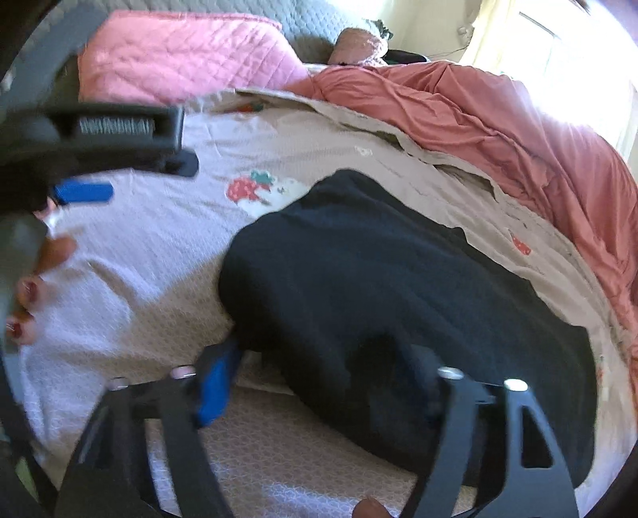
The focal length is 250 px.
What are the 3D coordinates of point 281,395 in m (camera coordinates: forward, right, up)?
(0.110, -0.018, -0.067)

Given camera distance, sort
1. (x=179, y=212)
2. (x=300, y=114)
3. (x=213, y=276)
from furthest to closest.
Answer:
(x=300, y=114)
(x=179, y=212)
(x=213, y=276)

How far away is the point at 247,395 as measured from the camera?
105 mm

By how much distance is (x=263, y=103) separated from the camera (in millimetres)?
433

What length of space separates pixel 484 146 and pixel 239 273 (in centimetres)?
58.2

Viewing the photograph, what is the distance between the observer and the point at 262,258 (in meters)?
0.13

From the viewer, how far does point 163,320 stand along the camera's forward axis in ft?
0.40

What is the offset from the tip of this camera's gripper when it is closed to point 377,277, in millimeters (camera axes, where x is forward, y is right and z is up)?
(18, 36, 28)

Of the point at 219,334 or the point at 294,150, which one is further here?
the point at 294,150

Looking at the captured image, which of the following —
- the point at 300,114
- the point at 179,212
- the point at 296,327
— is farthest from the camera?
the point at 300,114

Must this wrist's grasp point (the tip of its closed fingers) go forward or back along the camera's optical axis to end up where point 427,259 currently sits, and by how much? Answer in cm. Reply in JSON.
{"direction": "forward", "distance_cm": 4.3}

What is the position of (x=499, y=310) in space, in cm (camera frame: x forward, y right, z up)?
(16.0, 15.2, -4.0)

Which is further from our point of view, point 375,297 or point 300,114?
point 300,114

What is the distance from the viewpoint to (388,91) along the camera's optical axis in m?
0.46

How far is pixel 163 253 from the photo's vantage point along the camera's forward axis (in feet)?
0.52

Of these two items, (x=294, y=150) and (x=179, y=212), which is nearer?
(x=179, y=212)

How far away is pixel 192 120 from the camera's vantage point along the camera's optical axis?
0.35 meters

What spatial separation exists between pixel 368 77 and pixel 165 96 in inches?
19.30

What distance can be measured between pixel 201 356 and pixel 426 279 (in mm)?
144

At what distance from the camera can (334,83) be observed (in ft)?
1.81

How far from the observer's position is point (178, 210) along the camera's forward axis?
7.75 inches

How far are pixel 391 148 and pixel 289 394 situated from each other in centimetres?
46.1

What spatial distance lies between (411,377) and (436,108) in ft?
1.91

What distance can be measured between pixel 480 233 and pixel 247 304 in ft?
1.07

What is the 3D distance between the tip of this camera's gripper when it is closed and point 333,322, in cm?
1.5

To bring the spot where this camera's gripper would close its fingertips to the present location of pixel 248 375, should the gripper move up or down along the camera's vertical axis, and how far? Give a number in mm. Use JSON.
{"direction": "down", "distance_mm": 21}

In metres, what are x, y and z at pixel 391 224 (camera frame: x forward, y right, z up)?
(0.196, 0.062, 0.032)
